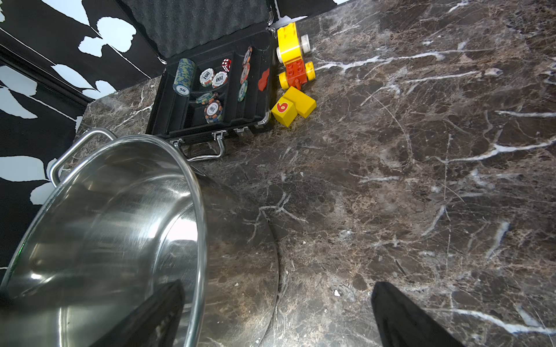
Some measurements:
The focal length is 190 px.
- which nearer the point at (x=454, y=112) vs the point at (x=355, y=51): the point at (x=454, y=112)
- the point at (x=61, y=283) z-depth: 23.4 centimeters
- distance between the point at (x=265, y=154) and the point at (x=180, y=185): 14.2 centimeters
